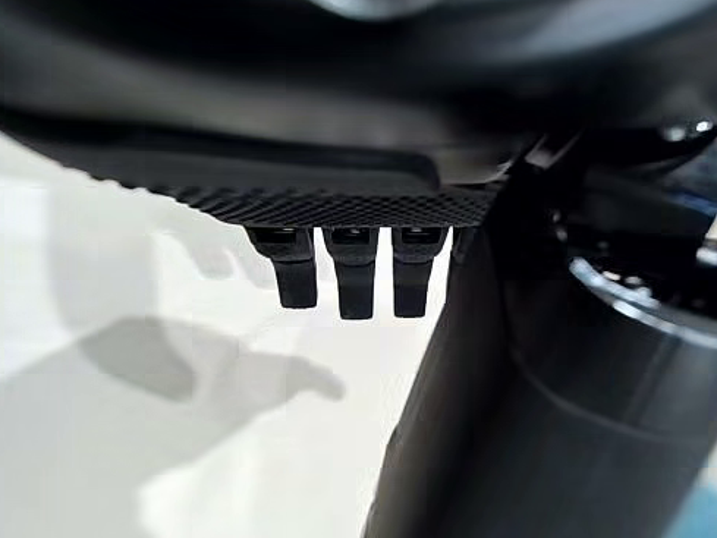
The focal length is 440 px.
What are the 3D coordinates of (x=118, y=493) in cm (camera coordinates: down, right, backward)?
(10.0, -10.6, -20.8)

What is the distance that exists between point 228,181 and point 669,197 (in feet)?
0.217

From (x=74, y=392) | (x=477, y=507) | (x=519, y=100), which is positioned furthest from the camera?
(x=74, y=392)

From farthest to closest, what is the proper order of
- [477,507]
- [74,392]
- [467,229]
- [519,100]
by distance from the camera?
[74,392] → [467,229] → [477,507] → [519,100]

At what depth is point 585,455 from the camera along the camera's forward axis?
0.195ft

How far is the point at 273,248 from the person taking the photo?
0.134 meters

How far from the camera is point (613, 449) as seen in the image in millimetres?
58

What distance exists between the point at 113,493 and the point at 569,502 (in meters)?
0.210

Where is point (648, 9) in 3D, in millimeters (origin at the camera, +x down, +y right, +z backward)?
(-26, 29, -42)

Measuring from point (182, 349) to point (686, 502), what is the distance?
213 millimetres

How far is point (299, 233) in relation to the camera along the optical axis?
0.422ft

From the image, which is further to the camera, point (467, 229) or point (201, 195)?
point (467, 229)

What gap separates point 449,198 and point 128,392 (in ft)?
0.634

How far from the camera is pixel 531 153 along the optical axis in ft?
0.213

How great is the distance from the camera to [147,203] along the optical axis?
0.746ft

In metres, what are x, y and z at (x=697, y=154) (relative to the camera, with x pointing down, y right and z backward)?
(-0.016, 0.048, -0.059)

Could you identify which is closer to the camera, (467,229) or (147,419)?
(467,229)

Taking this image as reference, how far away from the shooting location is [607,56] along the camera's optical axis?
4.6 cm

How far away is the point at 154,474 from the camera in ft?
0.706

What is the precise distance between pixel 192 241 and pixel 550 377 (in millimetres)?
210

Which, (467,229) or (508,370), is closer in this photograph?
(508,370)

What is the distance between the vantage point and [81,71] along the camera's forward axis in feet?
0.172

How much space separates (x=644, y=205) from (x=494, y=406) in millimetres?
37
